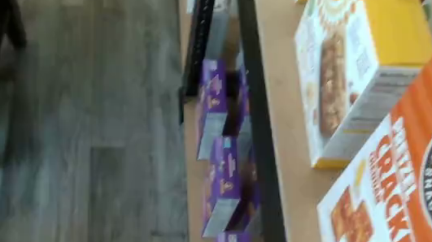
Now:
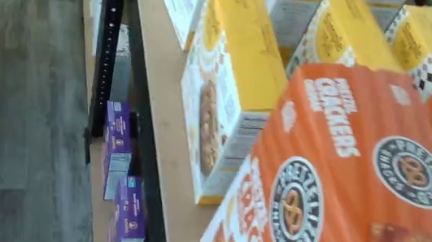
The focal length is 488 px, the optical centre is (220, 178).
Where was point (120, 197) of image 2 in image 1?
[215, 157]
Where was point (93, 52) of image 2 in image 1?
[189, 8]
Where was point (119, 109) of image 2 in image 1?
[214, 67]
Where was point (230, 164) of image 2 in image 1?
[357, 125]
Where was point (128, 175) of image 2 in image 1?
[223, 135]
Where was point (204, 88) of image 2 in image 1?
[327, 41]
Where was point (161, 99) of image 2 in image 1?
[273, 55]
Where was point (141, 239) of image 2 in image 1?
[237, 199]
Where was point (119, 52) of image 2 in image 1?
[215, 7]
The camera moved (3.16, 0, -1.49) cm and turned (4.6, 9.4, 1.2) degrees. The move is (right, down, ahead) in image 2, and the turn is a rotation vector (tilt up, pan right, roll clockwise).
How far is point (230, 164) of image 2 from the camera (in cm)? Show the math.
Match in image 1: (357, 125)
Lens distortion: small
Without the rotation = (357, 125) rotated by (-4.6, -9.4, -1.2) degrees = (272, 164)
Shift in x = 272 - 230 = 42 px
Pixels from centre = 272 - 220 = 52 px
Depth = (focal length × move right - pixels from centre × move ahead) / shift = (488 × 3.16 - 52 × (-1.49)) / 42 = (1542.08 - (-77.48)) / 42 = 1619.56 / 42 = 38.6 cm
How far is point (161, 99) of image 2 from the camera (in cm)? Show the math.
Match in image 1: (273, 55)
Lens distortion: small
Without the rotation = (273, 55) rotated by (-4.6, -9.4, -1.2) degrees = (190, 96)
Shift in x = 190 - 161 = 29 px
Pixels from centre = 190 - 220 = -30 px
Depth = (focal length × move right - pixels from centre × move ahead) / shift = (488 × 3.16 - (-30) × (-1.49)) / 29 = (1542.08 - 44.7) / 29 = 1497.38 / 29 = 51.6 cm
